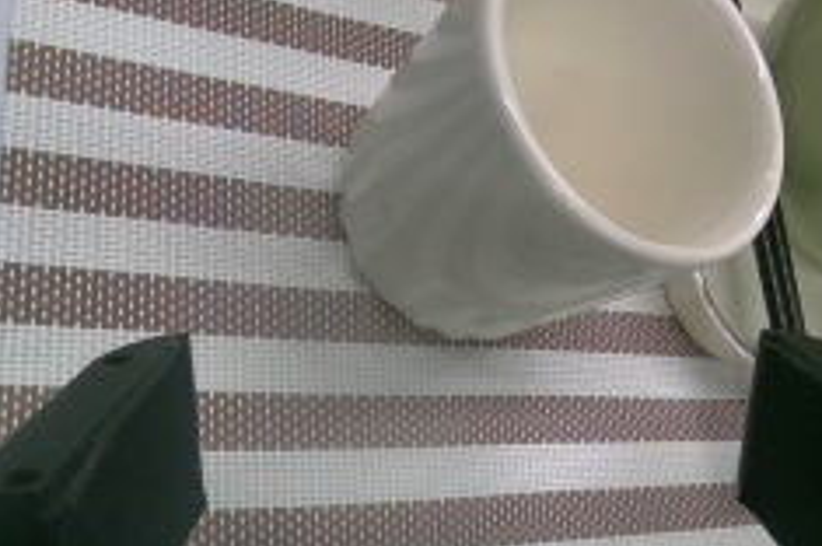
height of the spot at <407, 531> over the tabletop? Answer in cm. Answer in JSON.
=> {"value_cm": 0.0}
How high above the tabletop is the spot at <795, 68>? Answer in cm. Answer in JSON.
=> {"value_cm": 3.7}
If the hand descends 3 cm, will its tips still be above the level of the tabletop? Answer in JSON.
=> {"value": true}
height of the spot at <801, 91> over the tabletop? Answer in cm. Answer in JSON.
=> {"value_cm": 3.7}
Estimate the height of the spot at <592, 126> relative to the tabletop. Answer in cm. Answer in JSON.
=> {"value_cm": 3.3}
